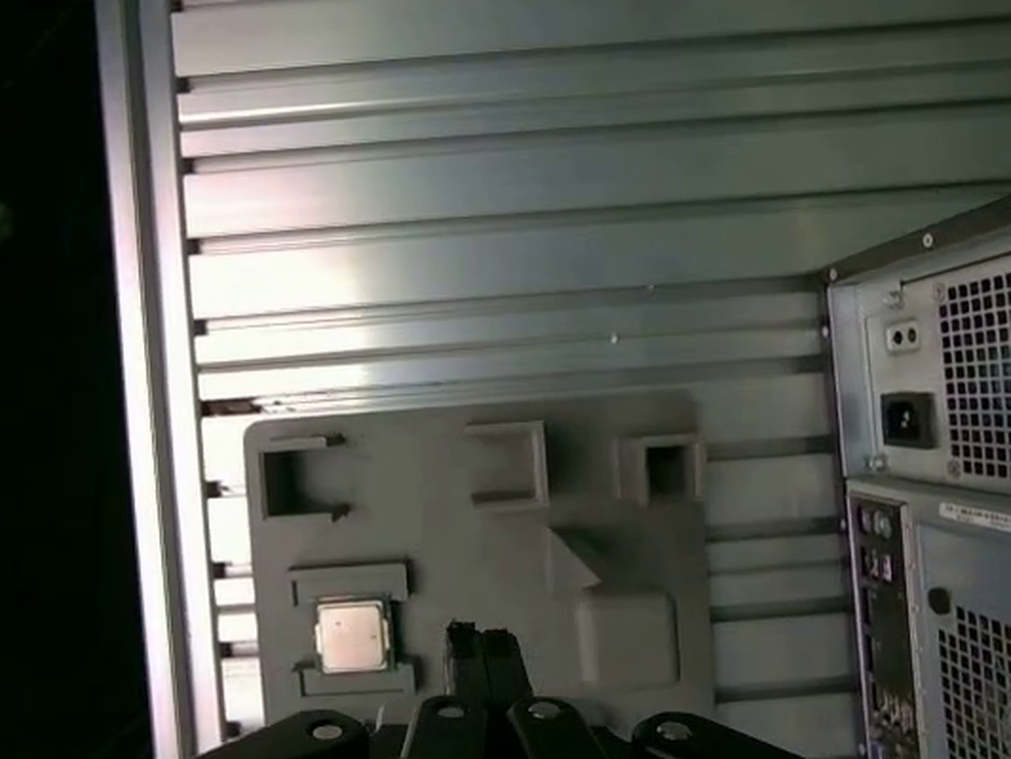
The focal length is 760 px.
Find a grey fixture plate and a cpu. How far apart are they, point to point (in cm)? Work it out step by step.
Grey fixture plate: at (472, 524), depth ~ 36.1 cm
Cpu: at (350, 632), depth ~ 35.0 cm
Gap across the image ~ 7.5 cm
Depth gap = 36.1 - 35.0 = 1.1 cm
Total distance = sqrt(gap across the image**2 + depth gap**2) = sqrt(7.5**2 + 1.1**2) = 7.6 cm
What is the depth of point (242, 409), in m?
0.373
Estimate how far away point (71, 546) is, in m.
1.212
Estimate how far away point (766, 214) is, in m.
0.364
